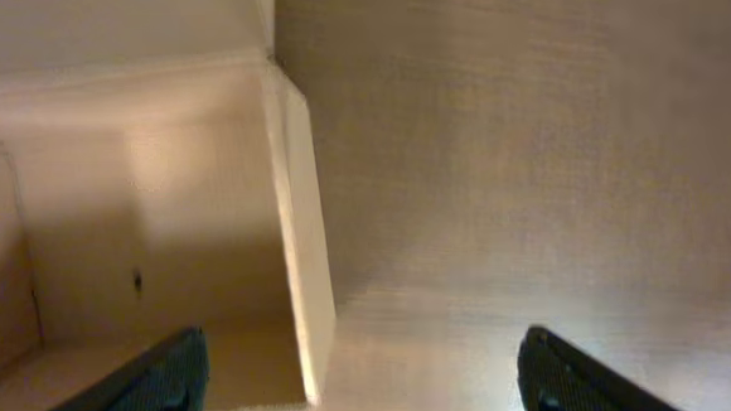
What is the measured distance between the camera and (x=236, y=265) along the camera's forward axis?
0.859ft

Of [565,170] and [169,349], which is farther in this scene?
[565,170]

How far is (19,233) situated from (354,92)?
9.12 inches

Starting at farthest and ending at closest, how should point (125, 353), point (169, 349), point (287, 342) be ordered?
point (125, 353)
point (287, 342)
point (169, 349)

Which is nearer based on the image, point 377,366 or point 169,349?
point 169,349

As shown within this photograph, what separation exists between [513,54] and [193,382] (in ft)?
0.799

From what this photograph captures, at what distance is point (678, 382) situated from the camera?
26.7cm

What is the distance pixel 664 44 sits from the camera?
247 millimetres

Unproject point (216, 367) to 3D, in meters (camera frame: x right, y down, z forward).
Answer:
(-0.074, 0.080, 0.204)

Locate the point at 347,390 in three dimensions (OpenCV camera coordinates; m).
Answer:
(-0.012, 0.122, 0.271)

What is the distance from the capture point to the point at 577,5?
0.246 m

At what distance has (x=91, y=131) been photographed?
252mm

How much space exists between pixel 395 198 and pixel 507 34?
0.399 ft

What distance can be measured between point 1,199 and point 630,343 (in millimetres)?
414

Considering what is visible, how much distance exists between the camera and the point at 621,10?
0.805 feet

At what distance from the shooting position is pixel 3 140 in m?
0.250

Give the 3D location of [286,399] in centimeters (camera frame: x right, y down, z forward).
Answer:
(-3.3, 8.1, 17.1)

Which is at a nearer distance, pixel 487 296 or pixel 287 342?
pixel 287 342

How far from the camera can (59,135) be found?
0.253 metres

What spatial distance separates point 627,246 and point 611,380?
0.231 metres

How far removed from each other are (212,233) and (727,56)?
33.9 centimetres

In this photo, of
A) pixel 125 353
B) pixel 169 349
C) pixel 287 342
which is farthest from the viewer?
pixel 125 353

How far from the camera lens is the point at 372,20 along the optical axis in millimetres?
246
